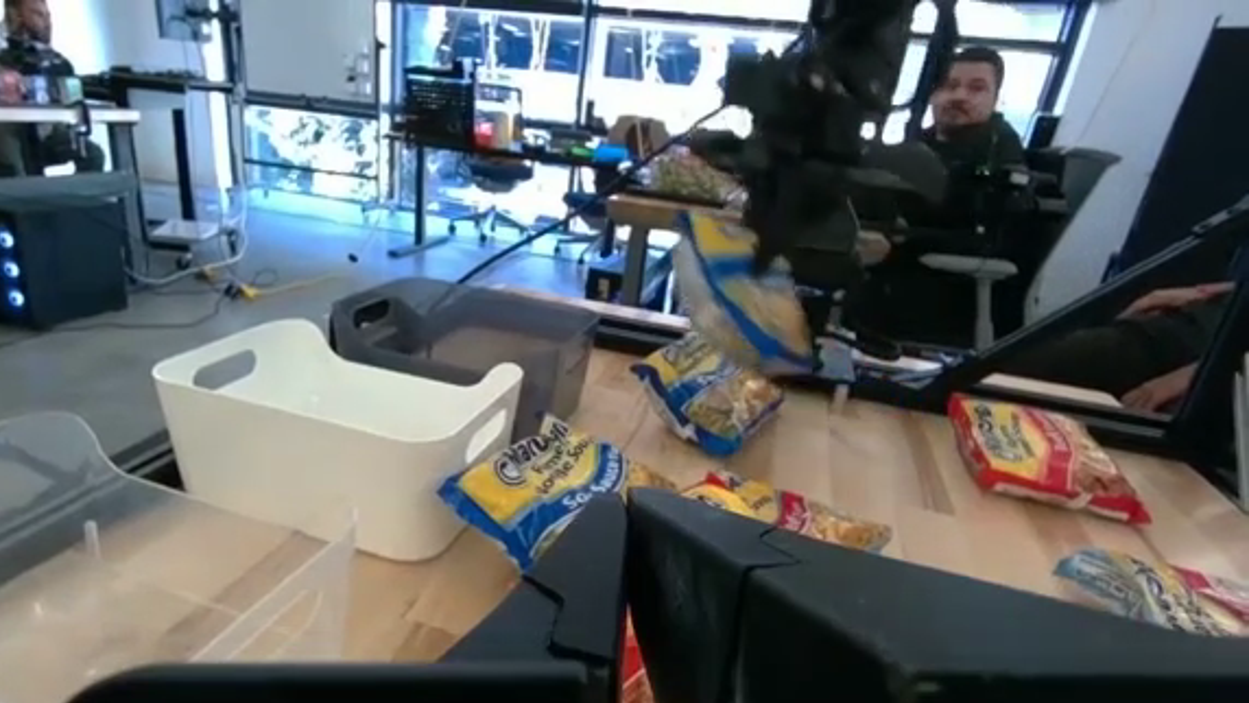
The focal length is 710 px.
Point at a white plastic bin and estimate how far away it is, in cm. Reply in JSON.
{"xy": [311, 433], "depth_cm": 38.1}
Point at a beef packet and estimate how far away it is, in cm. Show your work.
Position in the image: (712, 400)
Opposite edges: (648, 358), (754, 429)
Apparent size = sqrt((754 - 648)**2 + (429 - 358)**2) = 128 px
Real size ~ 10.4 cm
Distance = focal length * real size / apparent size = 710 * 10.4 / 128 = 57.7 cm
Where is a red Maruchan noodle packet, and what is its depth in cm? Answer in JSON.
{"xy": [1033, 455], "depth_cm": 56.4}
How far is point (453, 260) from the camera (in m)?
4.12
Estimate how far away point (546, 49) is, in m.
4.08
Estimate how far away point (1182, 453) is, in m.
0.67
